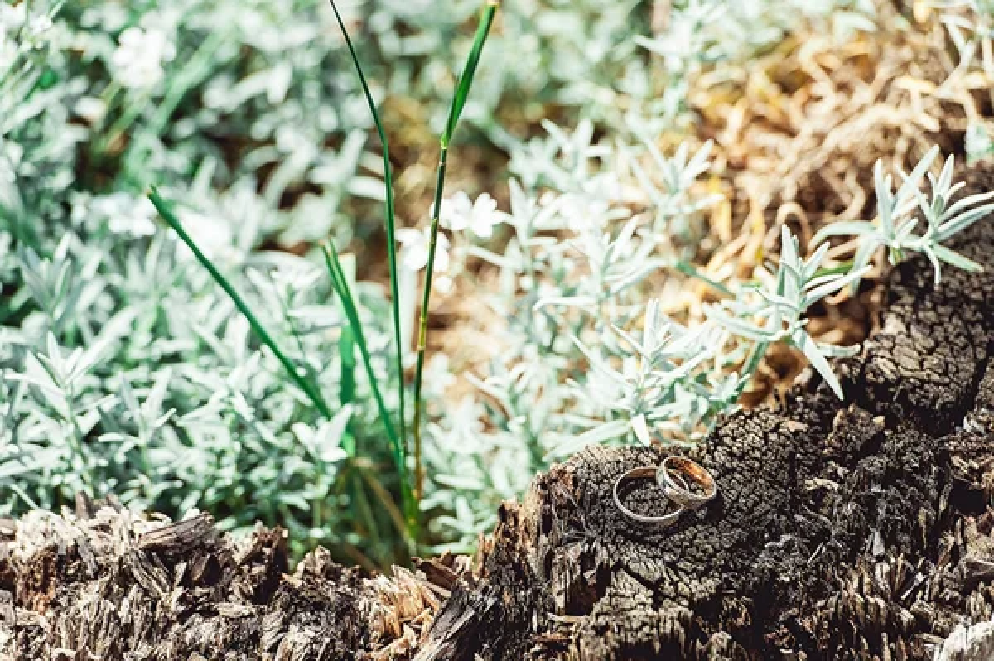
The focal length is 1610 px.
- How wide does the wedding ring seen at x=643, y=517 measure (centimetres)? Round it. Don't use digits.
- two centimetres
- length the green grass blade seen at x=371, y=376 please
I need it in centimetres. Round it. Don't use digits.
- ten centimetres
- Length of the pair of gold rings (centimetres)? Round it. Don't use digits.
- three centimetres
